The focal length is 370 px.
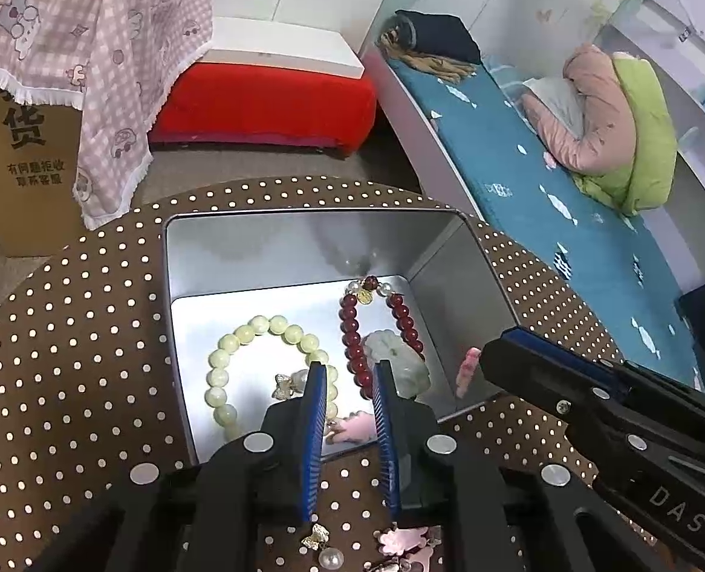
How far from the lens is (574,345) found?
0.275 m

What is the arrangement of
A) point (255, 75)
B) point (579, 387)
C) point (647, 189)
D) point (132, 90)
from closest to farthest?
1. point (579, 387)
2. point (132, 90)
3. point (255, 75)
4. point (647, 189)

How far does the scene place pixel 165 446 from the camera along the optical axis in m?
0.142

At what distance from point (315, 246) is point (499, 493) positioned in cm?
13.6

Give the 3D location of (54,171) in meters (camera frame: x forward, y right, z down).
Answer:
(0.587, -0.640, -0.242)

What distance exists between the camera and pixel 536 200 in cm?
97.0

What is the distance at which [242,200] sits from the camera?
225 millimetres

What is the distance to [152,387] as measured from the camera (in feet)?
0.501

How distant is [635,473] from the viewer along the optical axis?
0.227ft

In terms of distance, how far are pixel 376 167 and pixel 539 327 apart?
1.278 meters

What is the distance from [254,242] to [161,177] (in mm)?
1101

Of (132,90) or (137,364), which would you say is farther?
(132,90)

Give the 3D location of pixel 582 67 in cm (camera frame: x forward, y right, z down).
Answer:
(108.6, 91.1, -85.8)

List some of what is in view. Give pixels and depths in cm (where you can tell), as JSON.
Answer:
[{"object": "pale green bracelet", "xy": [254, 352]}, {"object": "pale carved pendant", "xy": [399, 358]}, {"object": "pearl earring", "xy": [330, 557], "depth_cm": 13.5}, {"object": "dark red bracelet", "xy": [351, 334]}, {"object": "open metal tin", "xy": [442, 292], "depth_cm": 20.5}]

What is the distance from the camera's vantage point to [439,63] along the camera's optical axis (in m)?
1.123

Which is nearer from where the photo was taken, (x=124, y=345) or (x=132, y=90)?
(x=124, y=345)

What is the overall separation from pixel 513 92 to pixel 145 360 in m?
1.662

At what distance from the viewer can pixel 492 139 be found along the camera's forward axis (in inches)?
41.85
